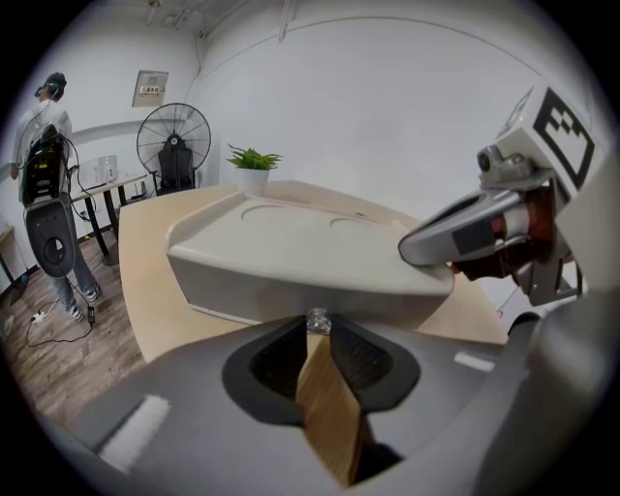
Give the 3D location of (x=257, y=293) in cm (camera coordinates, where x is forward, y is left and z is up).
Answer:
(9.3, 3.7, -3.2)

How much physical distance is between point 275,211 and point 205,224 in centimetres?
7.7

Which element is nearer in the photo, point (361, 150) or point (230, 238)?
point (230, 238)

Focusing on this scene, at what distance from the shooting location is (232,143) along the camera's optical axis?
1.222m

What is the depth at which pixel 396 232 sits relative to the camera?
17.6 centimetres

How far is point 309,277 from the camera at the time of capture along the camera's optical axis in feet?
0.286

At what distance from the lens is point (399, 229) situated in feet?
0.602

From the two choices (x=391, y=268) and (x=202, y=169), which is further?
(x=202, y=169)

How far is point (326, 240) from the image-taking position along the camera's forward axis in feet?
0.438

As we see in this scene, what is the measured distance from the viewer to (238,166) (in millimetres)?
380

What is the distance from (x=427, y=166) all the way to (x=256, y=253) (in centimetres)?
96.1

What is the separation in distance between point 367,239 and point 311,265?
3.13 inches

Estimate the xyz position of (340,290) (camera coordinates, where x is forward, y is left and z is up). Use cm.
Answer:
(8.8, -1.8, -2.8)

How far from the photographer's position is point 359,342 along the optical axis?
6.6 centimetres

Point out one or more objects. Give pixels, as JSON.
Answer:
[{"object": "small clear knob", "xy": [318, 321]}]

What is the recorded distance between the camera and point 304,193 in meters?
0.665

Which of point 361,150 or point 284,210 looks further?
point 361,150

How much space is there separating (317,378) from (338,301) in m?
0.065
